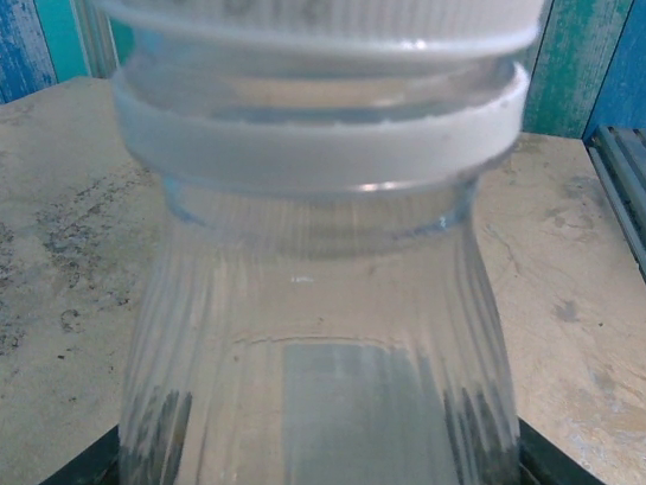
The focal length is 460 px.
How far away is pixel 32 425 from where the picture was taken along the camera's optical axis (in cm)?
21.8

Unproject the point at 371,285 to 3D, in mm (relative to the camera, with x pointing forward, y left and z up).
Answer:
(280, -29, -26)

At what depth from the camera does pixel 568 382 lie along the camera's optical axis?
0.251 meters

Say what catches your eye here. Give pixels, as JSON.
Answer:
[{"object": "clear ribbed bottle", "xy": [315, 358]}]

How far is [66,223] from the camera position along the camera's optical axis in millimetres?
363

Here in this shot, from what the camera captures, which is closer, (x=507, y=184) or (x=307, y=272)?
(x=307, y=272)

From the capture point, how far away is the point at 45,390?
9.20 inches

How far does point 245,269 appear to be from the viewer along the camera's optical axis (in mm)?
287

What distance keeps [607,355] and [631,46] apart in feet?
1.444

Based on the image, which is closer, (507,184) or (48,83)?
(507,184)

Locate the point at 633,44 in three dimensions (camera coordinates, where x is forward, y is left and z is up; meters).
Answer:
(0.536, -0.357, 0.228)

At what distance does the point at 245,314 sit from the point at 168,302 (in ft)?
0.189

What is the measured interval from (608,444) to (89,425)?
0.824 feet

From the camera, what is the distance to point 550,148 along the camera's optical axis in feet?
1.718

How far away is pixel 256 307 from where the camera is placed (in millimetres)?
257

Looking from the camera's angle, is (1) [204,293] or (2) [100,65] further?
(2) [100,65]

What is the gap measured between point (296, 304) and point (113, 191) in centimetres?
24.1

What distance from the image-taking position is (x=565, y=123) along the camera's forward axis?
0.603 m
